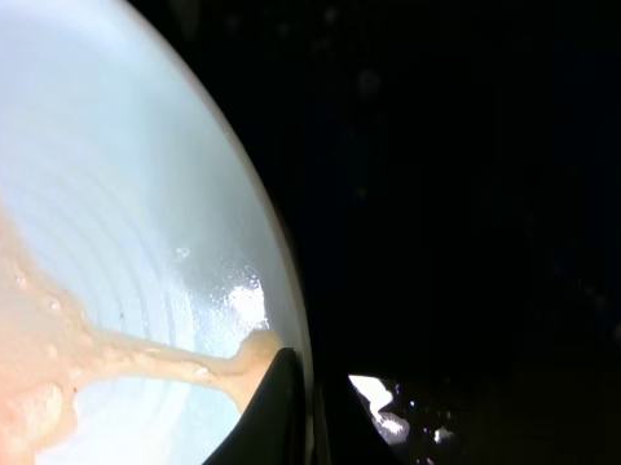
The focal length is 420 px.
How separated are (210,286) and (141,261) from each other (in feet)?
0.060

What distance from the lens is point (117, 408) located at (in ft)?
0.363

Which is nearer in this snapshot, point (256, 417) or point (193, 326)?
point (256, 417)

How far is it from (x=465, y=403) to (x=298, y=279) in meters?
0.046

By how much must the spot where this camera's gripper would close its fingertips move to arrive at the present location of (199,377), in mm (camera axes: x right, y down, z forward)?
(-25, 1, 8)

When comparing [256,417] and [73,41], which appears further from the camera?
[73,41]

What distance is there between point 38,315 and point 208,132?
0.071 meters

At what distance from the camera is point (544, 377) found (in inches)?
3.60

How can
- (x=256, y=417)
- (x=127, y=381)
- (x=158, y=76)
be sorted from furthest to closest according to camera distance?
(x=127, y=381)
(x=158, y=76)
(x=256, y=417)

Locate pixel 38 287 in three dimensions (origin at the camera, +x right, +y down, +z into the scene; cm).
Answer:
(-7.2, 1.5, 10.9)

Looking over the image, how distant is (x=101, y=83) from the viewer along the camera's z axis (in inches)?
3.58

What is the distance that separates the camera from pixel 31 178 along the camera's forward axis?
0.334 ft

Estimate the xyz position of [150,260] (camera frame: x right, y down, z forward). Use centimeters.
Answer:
(-3.8, 0.7, 9.9)

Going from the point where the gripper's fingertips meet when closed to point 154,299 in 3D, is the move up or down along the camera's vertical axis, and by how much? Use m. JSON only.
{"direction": "up", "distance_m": 0.018}

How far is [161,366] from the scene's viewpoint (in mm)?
105

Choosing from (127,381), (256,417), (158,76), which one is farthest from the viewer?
(127,381)

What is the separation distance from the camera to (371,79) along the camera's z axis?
0.084 metres

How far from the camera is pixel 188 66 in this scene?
0.087 metres

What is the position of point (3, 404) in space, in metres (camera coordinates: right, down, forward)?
(-0.090, 0.051, 0.120)

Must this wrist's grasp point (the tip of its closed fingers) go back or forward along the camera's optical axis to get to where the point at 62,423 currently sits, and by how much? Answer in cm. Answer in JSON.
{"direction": "forward", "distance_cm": 2.1}

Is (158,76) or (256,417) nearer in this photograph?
(256,417)

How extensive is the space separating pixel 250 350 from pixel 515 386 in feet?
0.194

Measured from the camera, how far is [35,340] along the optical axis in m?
0.113

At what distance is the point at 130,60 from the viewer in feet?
0.288

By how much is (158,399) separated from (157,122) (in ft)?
0.229

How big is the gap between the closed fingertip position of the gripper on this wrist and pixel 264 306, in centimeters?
1.9
